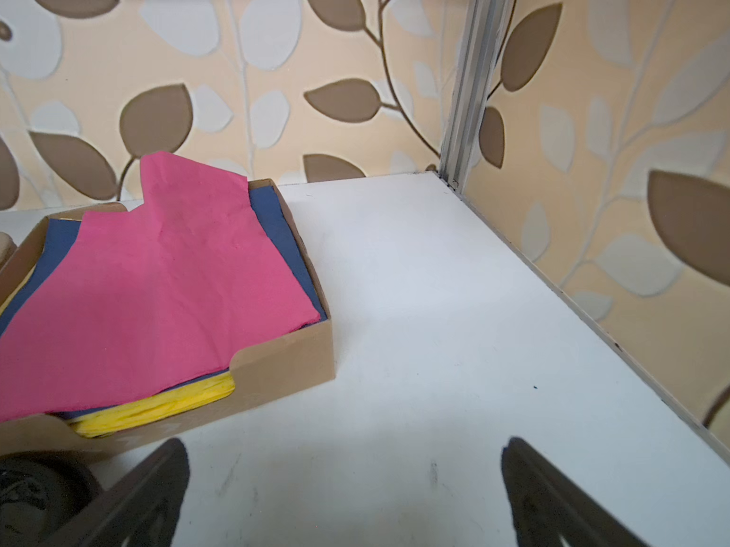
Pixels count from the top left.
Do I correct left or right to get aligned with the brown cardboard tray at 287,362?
Left for the brown cardboard tray at 287,362.

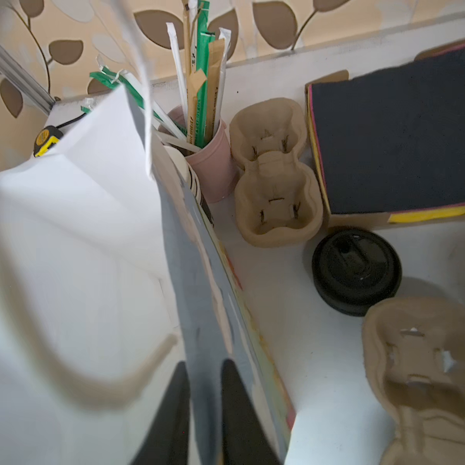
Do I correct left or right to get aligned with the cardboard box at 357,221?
Right for the cardboard box at 357,221.

